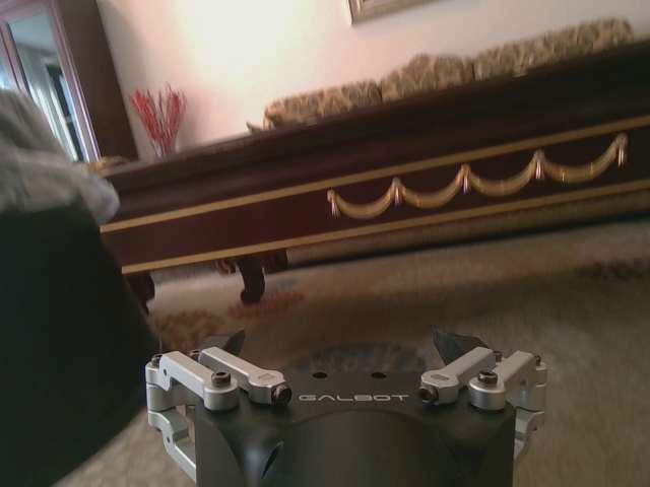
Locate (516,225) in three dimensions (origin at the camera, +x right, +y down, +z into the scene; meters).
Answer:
(0.835, -0.083, 1.682)

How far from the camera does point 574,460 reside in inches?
19.63

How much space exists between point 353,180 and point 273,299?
0.905 meters

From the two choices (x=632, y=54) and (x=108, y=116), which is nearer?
(x=632, y=54)

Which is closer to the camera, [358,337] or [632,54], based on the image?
[632,54]

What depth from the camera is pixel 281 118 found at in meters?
1.879

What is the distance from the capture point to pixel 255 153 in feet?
2.077

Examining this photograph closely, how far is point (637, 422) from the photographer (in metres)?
0.535

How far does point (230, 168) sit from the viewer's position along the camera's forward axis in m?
0.662

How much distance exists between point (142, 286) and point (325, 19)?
1.932 metres

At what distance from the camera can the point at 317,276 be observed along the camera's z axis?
1642mm

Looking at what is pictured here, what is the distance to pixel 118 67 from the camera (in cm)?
278.5

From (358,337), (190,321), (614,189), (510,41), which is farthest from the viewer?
(510,41)

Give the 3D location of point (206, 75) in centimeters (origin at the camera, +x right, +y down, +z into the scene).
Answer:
(-76.6, -114.4, 265.4)

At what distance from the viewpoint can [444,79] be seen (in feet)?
6.831

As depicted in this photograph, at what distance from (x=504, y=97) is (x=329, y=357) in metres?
0.640

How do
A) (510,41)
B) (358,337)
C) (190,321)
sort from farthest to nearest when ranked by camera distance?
1. (510,41)
2. (190,321)
3. (358,337)

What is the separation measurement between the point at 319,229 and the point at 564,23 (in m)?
2.325

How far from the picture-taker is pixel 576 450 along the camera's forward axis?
1.673 feet

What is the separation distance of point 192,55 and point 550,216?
2.383 meters

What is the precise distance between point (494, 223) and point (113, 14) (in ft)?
9.314

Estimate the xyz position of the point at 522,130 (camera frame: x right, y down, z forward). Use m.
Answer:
(0.283, -0.161, 0.552)
